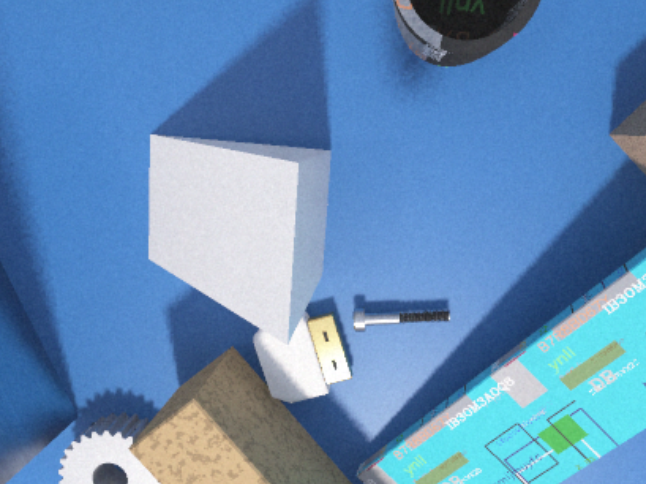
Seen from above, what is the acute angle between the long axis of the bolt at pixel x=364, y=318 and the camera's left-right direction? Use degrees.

~4°

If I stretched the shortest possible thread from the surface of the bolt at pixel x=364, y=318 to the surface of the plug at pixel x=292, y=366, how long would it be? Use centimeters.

~0.6 cm

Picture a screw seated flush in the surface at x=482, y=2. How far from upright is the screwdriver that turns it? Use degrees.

~1°

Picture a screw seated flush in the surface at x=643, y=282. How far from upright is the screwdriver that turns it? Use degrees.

~13°

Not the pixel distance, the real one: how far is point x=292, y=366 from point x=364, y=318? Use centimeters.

~3.3 cm

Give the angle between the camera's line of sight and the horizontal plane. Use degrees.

~78°

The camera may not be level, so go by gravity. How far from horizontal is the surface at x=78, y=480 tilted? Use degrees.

~0°

